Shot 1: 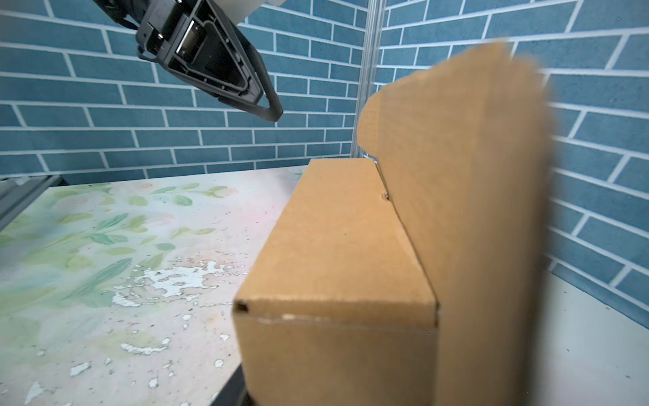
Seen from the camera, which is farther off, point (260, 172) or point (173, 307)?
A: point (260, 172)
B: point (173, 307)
A
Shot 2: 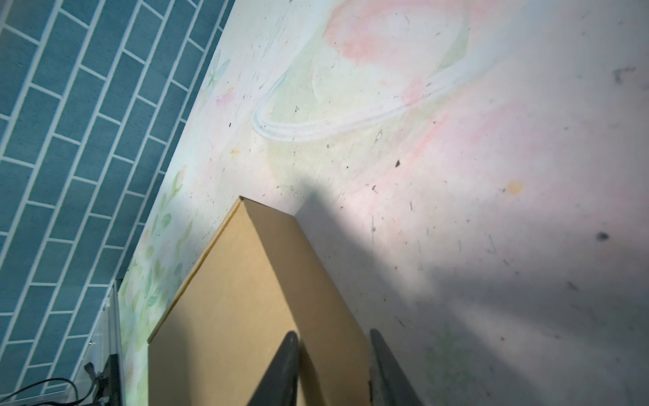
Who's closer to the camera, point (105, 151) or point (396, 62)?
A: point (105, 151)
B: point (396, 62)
B
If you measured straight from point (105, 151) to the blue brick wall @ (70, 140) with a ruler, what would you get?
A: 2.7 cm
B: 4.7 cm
B
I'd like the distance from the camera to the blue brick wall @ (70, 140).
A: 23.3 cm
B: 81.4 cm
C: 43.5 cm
C
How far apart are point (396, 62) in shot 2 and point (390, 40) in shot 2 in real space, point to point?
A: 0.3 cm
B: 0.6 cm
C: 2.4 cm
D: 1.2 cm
C
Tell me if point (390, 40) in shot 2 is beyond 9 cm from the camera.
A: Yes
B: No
A
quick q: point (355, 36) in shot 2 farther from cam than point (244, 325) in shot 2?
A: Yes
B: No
A
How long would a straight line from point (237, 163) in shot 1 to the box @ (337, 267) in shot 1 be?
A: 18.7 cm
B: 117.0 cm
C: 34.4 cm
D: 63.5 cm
D
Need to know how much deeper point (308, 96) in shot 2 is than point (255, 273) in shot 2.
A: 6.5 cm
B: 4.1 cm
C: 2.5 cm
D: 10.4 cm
D
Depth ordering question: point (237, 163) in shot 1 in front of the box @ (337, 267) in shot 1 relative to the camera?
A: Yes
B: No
B
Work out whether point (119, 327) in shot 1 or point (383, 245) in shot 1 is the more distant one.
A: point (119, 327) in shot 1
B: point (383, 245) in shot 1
A
